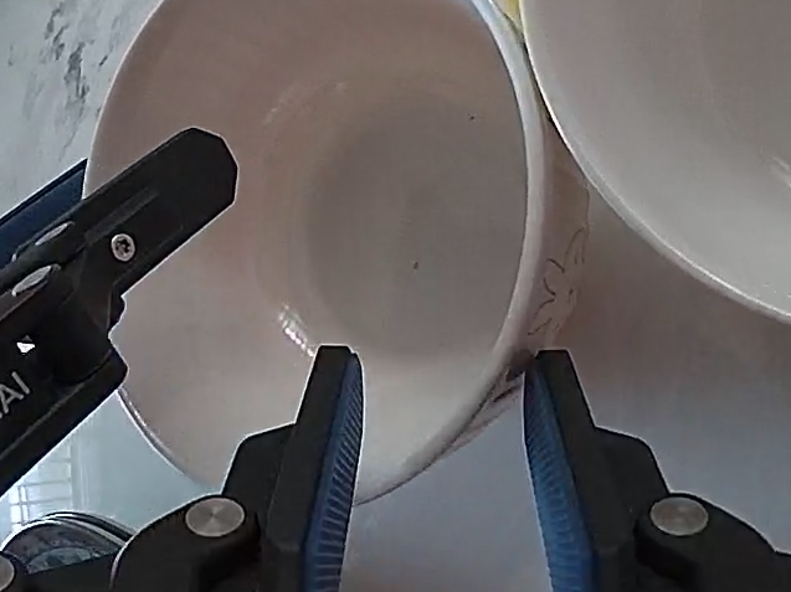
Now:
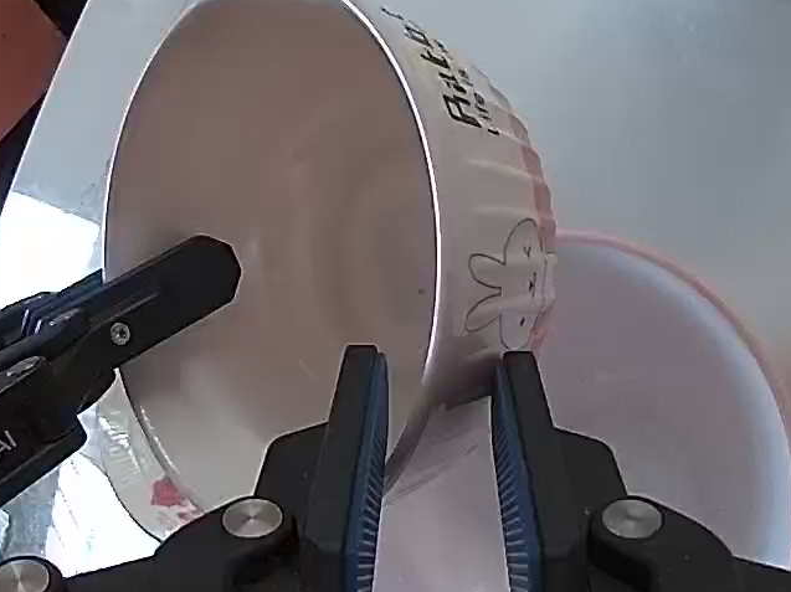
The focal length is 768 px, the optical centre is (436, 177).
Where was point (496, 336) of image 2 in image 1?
moved
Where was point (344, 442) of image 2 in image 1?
on the gripper
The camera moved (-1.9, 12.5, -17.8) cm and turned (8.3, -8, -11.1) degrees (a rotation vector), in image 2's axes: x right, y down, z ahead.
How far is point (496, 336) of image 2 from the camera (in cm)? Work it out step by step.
Same point in image 1: it moved, so can't triangulate
Depth by eye ≈ 11.9 cm
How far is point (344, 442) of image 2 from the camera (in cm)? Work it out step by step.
Same point in image 1: it moves with the camera, so can't triangulate
Depth by eye ≈ 9.3 cm
